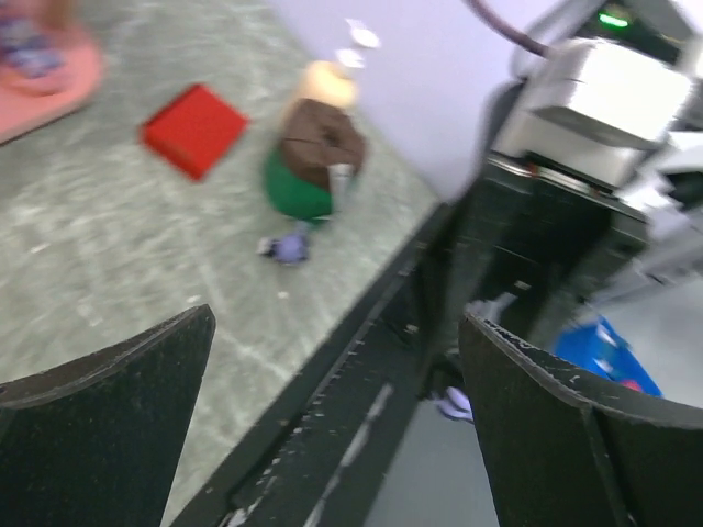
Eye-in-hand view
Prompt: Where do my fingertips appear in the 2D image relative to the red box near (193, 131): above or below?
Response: below

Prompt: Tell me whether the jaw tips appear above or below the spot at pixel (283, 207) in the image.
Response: below

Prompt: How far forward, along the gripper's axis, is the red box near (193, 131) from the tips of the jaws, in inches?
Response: 14.6

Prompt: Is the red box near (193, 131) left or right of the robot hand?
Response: left

